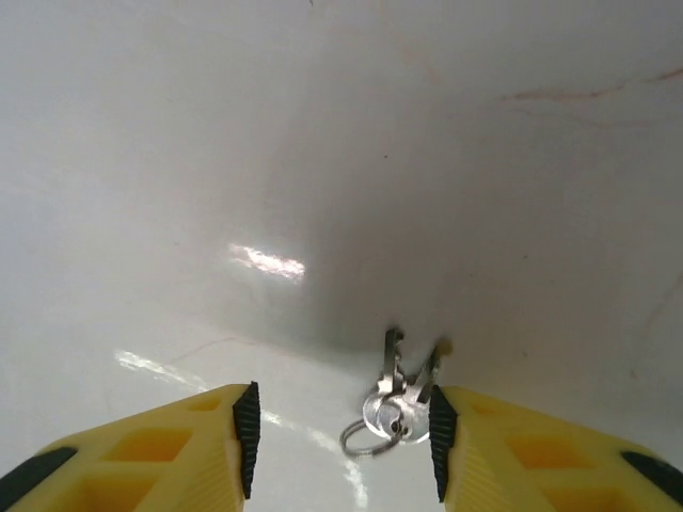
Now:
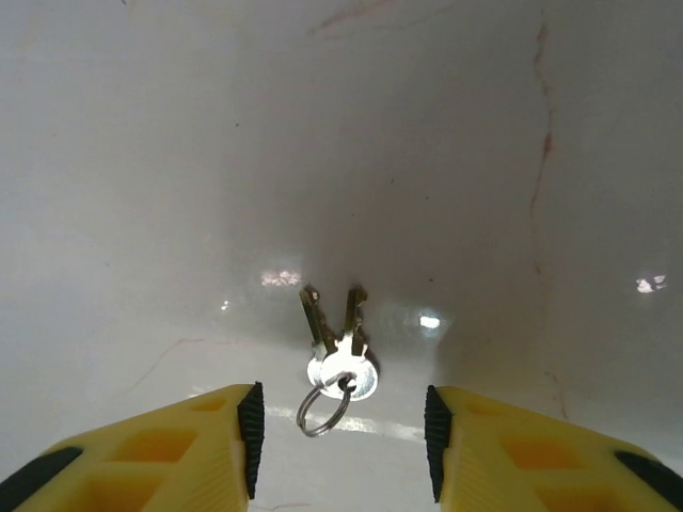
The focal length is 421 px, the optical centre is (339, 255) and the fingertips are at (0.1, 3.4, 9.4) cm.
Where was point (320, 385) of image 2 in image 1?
[372, 421]
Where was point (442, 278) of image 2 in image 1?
[534, 354]
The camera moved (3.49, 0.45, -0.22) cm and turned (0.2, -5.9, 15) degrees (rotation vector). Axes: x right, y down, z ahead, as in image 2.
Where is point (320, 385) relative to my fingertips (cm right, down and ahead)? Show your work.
Same point in image 1: (372, 421)
Lens distortion: small
Without the rotation = (372, 421) rotated by (-0.2, 5.9, -15) degrees = (459, 406)
Parallax in x = 459 − 320 = 139 px
Pixels from centre = 459 − 339 = 120 px
Depth = (focal length × move right − pixels from centre × move ahead) / parallax = (421 × 3.49 − 120 × (-0.22)) / 139 = (1469.29 − (-26.4)) / 139 = 1495.69 / 139 = 10.8 cm
Right of the camera = (x − centre x) × depth / focal length = (320 − 339) × 10.8 / 421 = -0.5 cm
Down from the camera = (y − centre y) × depth / focal length = (385 − 255) × 10.8 / 421 = 3.3 cm
From the fingertips = (right, down, depth) − fingertips = (-0.5, 3.3, 10.8) − (0.1, 3.4, 9.4) = (-0.6, -0.1, 1.4) cm
Would closing now pinch that exact spot? maybe
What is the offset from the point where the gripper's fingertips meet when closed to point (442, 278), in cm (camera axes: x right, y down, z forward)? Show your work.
Same point in image 1: (534, 354)
Lens distortion: small
Without the rotation = (534, 354) rotated by (-0.2, 5.9, -15) degrees = (610, 298)
Parallax in x = 610 − 442 = 168 px
Pixels from centre = 610 − 339 = 271 px
Depth = (focal length × move right − pixels from centre × move ahead) / parallax = (421 × 3.49 − 271 × (-0.22)) / 168 = (1469.29 − (-59.62)) / 168 = 1528.91 / 168 = 9.1 cm
Right of the camera = (x − centre x) × depth / focal length = (442 − 339) × 9.1 / 421 = 2.2 cm
Down from the camera = (y − centre y) × depth / focal length = (278 − 255) × 9.1 / 421 = 0.5 cm
From the fingertips = (right, down, depth) − fingertips = (2.2, 0.5, 9.1) − (0.1, 3.4, 9.4) = (2.1, -2.9, -0.3) cm
Would closing now pinch that exact spot? no
